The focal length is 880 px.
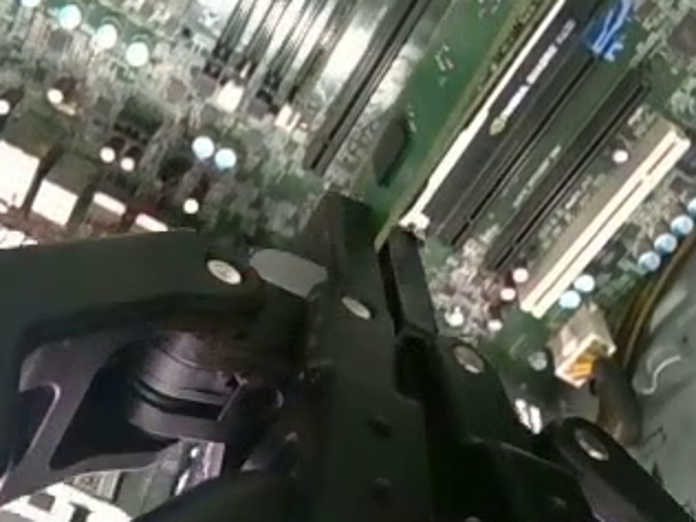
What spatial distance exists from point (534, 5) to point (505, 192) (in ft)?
0.343

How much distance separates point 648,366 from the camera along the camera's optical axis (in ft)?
1.051

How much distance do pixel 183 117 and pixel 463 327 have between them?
0.142 meters

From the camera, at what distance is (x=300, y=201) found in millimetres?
343

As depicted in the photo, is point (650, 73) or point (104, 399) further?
point (650, 73)

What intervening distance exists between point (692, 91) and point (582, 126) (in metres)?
0.038

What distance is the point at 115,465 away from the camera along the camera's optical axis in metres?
0.107

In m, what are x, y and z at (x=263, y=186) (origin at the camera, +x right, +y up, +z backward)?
(-0.033, 0.029, -0.340)

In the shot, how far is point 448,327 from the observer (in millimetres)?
369

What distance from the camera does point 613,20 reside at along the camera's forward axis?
0.291 m

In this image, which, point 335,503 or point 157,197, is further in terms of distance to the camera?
point 157,197

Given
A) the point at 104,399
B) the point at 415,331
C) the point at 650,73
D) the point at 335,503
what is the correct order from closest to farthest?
the point at 335,503 → the point at 104,399 → the point at 415,331 → the point at 650,73

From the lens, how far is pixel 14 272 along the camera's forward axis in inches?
3.71

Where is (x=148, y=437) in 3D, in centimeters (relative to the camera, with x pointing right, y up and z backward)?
(-2.5, -2.2, -10.9)

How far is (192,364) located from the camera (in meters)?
0.112

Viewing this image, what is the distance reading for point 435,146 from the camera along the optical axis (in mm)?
161

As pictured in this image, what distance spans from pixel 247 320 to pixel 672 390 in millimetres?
231

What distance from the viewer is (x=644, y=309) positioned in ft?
1.128

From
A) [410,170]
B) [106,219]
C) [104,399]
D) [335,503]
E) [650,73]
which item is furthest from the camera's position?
[106,219]

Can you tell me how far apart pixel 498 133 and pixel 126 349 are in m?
0.166

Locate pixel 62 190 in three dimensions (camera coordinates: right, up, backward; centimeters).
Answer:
(-10.5, 2.6, -31.5)

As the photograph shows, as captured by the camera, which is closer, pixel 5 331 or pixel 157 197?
pixel 5 331
